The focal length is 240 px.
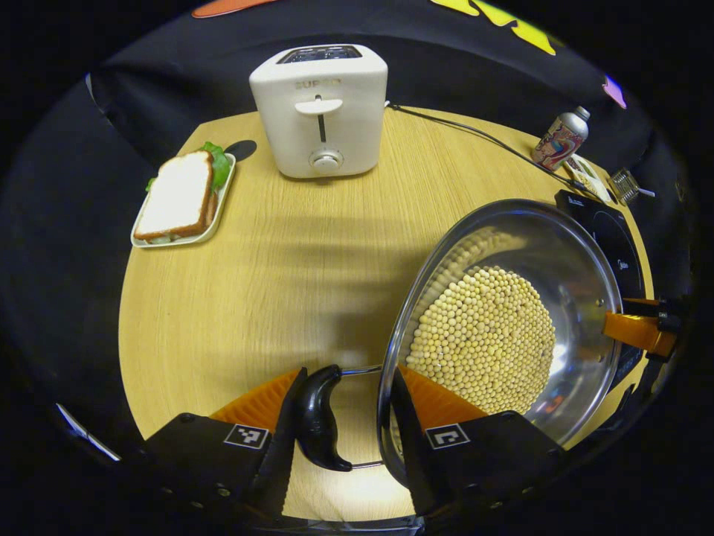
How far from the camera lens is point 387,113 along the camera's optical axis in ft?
1.075

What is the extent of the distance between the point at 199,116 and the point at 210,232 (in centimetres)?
38.7

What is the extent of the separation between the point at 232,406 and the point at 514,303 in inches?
8.99

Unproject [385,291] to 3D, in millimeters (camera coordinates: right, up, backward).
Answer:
(27, -25, -220)

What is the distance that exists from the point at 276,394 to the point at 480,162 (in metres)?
0.391

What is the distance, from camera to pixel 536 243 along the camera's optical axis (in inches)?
6.32

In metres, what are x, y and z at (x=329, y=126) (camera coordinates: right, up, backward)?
(-0.024, 0.145, -0.178)

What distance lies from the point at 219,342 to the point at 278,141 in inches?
9.11

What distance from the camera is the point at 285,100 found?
141mm

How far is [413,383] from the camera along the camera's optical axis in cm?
11.4

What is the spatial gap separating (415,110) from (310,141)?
0.934ft

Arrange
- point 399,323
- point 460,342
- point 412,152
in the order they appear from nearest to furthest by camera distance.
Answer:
1. point 399,323
2. point 460,342
3. point 412,152

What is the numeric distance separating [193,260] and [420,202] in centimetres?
26.9

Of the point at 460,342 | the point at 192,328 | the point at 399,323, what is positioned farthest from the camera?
the point at 192,328

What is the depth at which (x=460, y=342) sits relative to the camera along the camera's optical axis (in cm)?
16.9

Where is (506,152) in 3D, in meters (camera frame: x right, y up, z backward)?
(0.262, 0.232, -0.312)

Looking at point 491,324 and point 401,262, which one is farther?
point 401,262

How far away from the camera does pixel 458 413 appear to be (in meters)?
0.080

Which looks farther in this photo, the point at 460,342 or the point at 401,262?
the point at 401,262

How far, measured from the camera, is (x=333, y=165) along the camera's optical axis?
8.65 inches

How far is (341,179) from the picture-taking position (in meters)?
0.265

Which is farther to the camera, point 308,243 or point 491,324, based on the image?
point 308,243

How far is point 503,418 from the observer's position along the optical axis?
0.064 m
